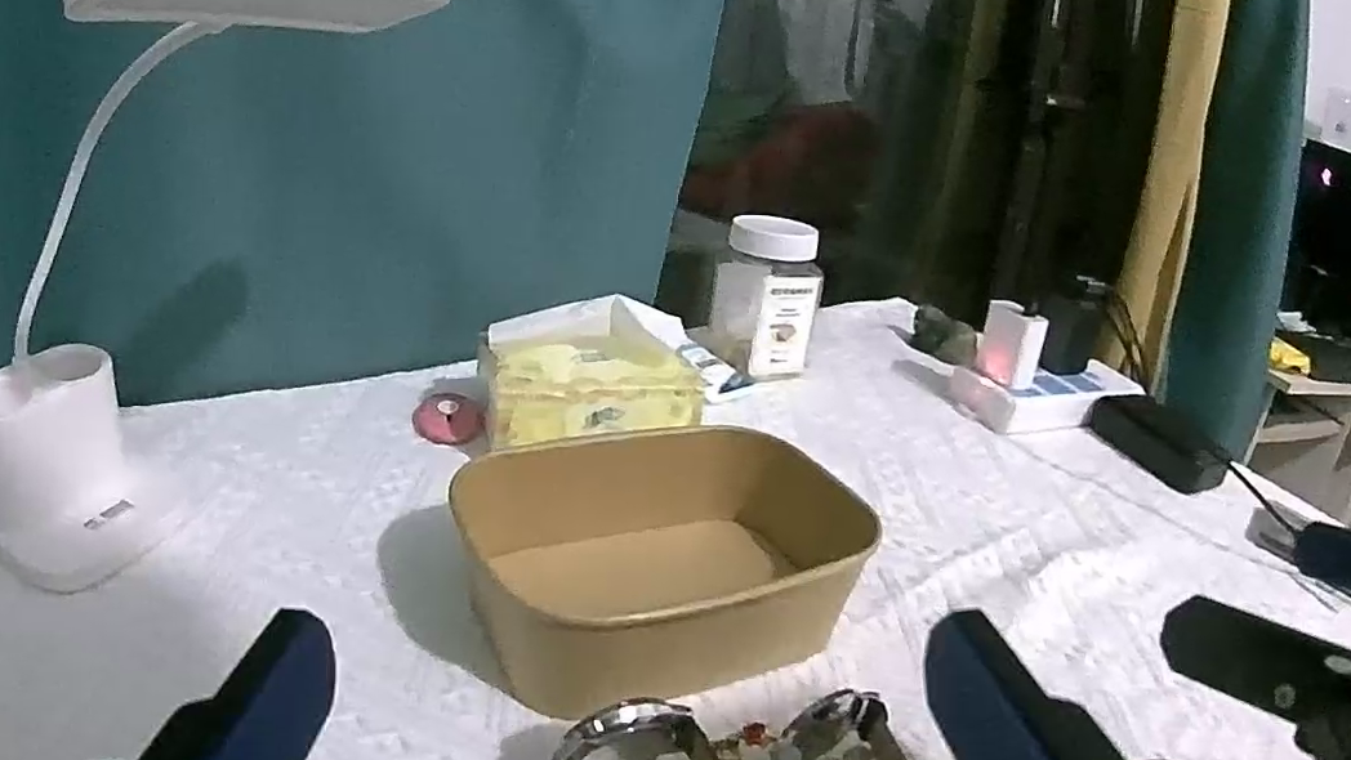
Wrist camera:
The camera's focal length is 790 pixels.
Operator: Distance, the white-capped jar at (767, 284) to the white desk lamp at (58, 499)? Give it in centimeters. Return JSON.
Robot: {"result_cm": 46.2}
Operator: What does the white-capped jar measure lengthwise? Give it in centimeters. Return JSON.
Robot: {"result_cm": 11.7}
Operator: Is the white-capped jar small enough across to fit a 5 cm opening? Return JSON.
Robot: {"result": false}
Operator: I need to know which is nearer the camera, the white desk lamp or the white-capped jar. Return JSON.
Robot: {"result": "white desk lamp"}
